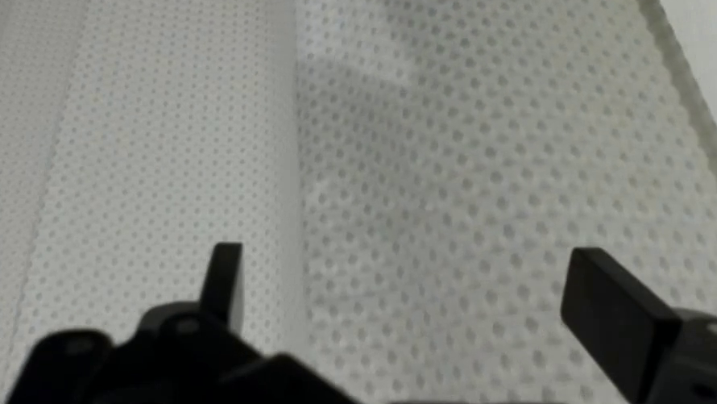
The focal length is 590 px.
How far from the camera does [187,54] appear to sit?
0.432 meters

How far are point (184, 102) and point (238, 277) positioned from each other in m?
0.305

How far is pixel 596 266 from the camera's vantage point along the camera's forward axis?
0.152 meters

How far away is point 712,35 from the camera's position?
0.824m

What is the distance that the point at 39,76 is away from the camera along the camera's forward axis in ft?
1.630

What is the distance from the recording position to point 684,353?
11.1 cm

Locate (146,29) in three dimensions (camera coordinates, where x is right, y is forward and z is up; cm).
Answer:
(-15.9, 42.8, 12.9)

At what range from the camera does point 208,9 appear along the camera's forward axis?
1.492ft

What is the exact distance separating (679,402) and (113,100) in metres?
0.384

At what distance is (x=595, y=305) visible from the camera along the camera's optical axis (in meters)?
0.151

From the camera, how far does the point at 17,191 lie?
0.444 meters

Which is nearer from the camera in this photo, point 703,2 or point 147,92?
point 147,92

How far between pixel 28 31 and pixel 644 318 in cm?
57.2

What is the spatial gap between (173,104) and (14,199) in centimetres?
15.9

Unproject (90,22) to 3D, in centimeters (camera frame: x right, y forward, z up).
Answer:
(-19.4, 41.2, 13.0)

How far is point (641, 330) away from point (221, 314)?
9.0 cm

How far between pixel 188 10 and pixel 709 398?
0.439 meters

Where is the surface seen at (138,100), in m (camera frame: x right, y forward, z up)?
(-0.154, 0.400, 0.071)

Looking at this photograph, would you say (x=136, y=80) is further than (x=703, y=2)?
No

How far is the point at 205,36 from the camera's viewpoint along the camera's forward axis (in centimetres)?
44.4
